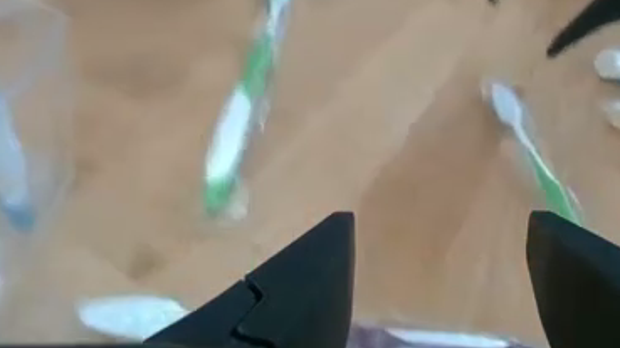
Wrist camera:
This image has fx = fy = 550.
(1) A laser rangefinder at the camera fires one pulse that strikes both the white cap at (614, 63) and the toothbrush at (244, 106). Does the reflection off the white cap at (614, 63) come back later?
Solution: yes
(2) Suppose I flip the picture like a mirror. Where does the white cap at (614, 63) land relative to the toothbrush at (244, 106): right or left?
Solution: left
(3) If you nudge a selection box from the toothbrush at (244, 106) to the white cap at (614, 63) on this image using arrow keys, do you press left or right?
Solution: right
